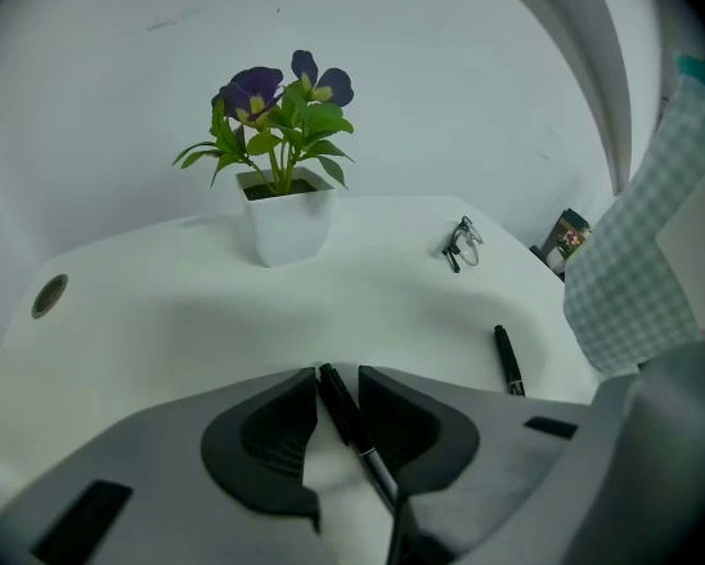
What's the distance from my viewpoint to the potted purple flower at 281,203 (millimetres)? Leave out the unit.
118
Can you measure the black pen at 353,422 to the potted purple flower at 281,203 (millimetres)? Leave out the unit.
144
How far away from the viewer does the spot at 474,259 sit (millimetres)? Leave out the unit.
226
